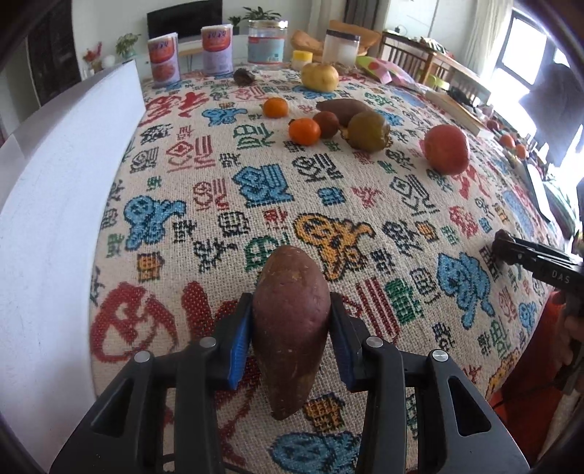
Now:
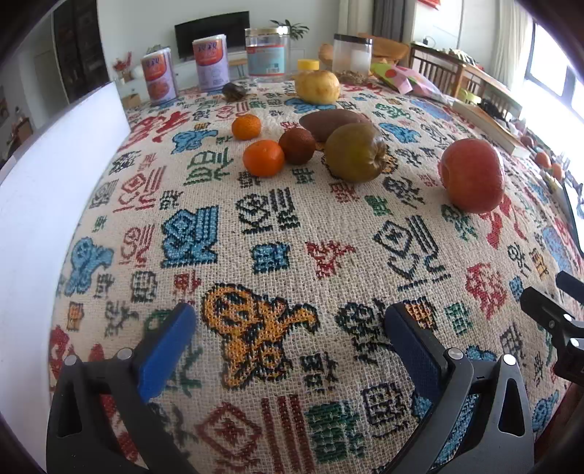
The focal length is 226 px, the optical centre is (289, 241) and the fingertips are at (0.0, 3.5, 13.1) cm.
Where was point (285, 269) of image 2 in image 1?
[344, 202]
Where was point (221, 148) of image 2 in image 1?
[257, 123]
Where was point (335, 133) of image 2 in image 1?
[357, 116]
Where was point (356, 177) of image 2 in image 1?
[372, 148]
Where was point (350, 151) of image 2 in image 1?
[370, 129]
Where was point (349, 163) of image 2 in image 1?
[369, 138]
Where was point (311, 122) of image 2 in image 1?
[328, 107]
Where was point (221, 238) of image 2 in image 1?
[290, 185]
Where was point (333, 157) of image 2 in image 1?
[355, 133]
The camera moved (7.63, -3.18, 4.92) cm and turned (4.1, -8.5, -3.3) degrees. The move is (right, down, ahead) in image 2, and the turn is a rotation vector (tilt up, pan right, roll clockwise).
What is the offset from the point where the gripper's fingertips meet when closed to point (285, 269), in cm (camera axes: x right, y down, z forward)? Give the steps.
Match in image 1: (344, 202)
Lens distortion: small
Without the rotation = (344, 202) rotated by (-4.1, 8.5, 3.3) degrees = (382, 221)
Disparity in x = 382 - 285 = 97 px
Pixels from centre = 382 - 289 = 93 px
Depth = (focal length * move right - pixels from centre * move ahead) / disparity = (226 * 7.63 - 93 * 4.92) / 97 = (1724.38 - 457.56) / 97 = 1266.82 / 97 = 13.1 cm
Right of the camera = (x - centre x) * depth / focal length = (285 - 289) * 13.1 / 226 = -0.2 cm
Down from the camera = (y - centre y) * depth / focal length = (269 - 241) * 13.1 / 226 = 1.6 cm
From the fingertips = (right, down, depth) - fingertips = (-0.2, 1.6, 13.1) - (0.0, 3.5, 13.1) = (-0.2, -1.9, 0.0) cm
Between the fingers? maybe
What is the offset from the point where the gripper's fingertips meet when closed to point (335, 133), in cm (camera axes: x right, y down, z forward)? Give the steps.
Match in image 1: (357, 116)
Lens distortion: too large to triangulate
Estimated depth: about 15.3 cm
Right of the camera: about 3.5 cm
Down from the camera: about -8.1 cm
From the fingertips = (right, down, depth) - fingertips = (3.5, -8.1, 15.3) - (0.0, 3.5, 13.1) = (3.5, -11.6, 2.2) cm
Between the fingers? no
